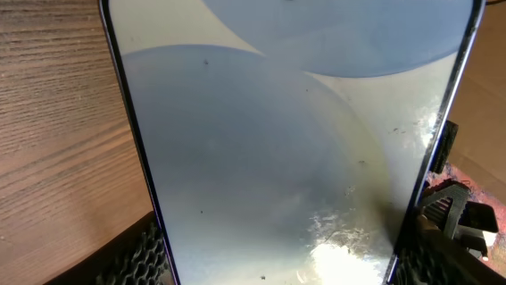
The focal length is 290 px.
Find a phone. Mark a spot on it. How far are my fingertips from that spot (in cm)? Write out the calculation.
Where the fingertips would meet: pixel (268, 227), depth ≈ 9.5 cm
Phone: pixel (291, 62), depth ≈ 6.3 cm
Ahead = object depth − fingertip depth = 6.3 − 9.5 = -3.2 cm
Right of the fingertips ≈ 0.5 cm
Down from the fingertips ≈ -4.7 cm
Distance = √(ahead² + right² + down²) = √((-3.2)² + 0.5² + (-4.7)²) = 5.7 cm
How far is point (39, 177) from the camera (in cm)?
19.4
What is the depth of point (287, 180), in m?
0.079
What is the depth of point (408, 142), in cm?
7.1
